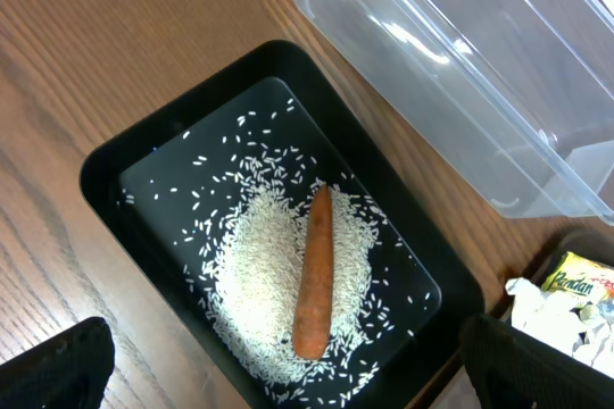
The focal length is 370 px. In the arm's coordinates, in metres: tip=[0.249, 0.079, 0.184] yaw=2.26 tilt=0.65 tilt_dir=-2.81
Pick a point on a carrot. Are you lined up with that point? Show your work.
Carrot: at (310, 328)
Spot straight below the gripper: (218, 284)
Error right in the image ~ 0.063 m
Error up in the image ~ -0.029 m
Image right, in the arm's axes = (cos(yaw), sin(yaw)) = (cos(2.26), sin(2.26)) = (-0.636, 0.772)
Image up, in the arm's axes = (-sin(yaw), cos(yaw)) = (-0.772, -0.636)
Move = error right * image right + error up * image up = 0.063 * (-0.636, 0.772) + (-0.029) * (-0.772, -0.636) = (-0.018, 0.067) m
New position = tip + move = (0.249, 0.079) + (-0.018, 0.067) = (0.231, 0.146) m
Distance to move = sqrt((-0.018)**2 + 0.067**2) = 0.069 m
Lined up (within 0.02 m)? 0.069 >= 0.02, so no
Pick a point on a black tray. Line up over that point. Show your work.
Black tray: at (275, 75)
Spot straight below the gripper: (218, 284)
Error right in the image ~ 0.040 m
Error up in the image ~ 0.169 m
Image right, in the arm's axes = (cos(yaw), sin(yaw)) = (cos(2.26), sin(2.26)) = (-0.636, 0.772)
Image up, in the arm's axes = (-sin(yaw), cos(yaw)) = (-0.772, -0.636)
Move = error right * image right + error up * image up = 0.040 * (-0.636, 0.772) + 0.169 * (-0.772, -0.636) = (-0.156, -0.077) m
New position = tip + move = (0.249, 0.079) + (-0.156, -0.077) = (0.093, 0.002) m
Distance to move = sqrt((-0.156)**2 + (-0.077)**2) = 0.174 m
Lined up before the move (within 0.02 m)? 0.174 >= 0.02, so no
